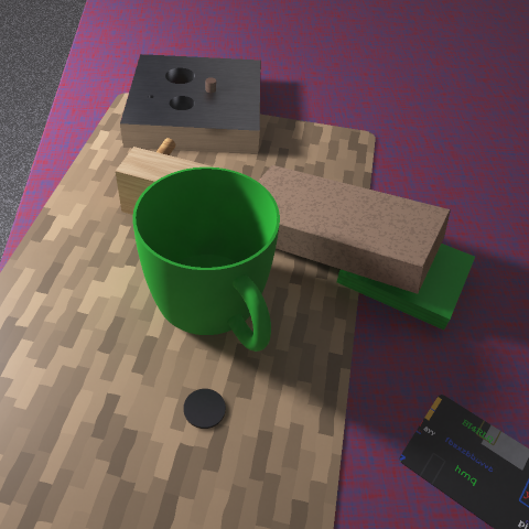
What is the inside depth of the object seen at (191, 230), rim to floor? around 7.3 centimeters
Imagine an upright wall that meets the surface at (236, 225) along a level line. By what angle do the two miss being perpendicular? around 83 deg
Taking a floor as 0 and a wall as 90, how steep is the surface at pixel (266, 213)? around 88 deg
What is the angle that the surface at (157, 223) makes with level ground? around 86 deg
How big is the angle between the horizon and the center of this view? around 49 deg
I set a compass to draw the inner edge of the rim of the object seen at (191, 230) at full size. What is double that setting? around 8.2 centimeters
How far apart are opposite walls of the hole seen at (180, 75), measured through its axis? around 2.8 centimeters
